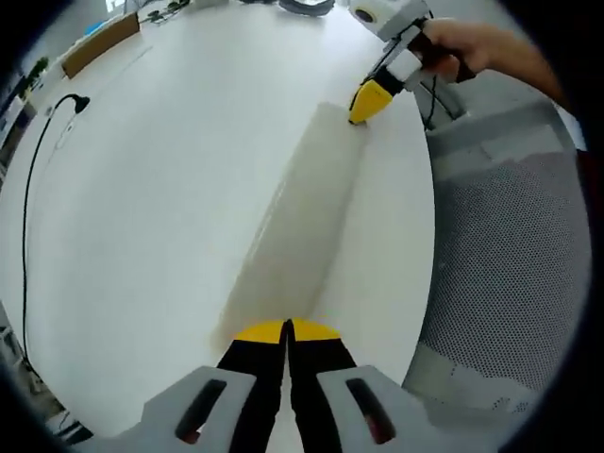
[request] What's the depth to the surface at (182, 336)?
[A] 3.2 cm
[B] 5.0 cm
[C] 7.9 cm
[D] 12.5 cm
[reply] D
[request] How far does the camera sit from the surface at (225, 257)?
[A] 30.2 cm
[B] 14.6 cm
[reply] B
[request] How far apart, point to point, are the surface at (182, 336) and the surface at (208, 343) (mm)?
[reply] 22 mm
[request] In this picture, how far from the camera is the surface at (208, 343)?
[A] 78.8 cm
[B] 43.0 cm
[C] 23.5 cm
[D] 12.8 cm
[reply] D
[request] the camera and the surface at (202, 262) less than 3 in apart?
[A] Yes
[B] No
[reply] B
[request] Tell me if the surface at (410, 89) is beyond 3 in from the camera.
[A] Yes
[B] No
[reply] A
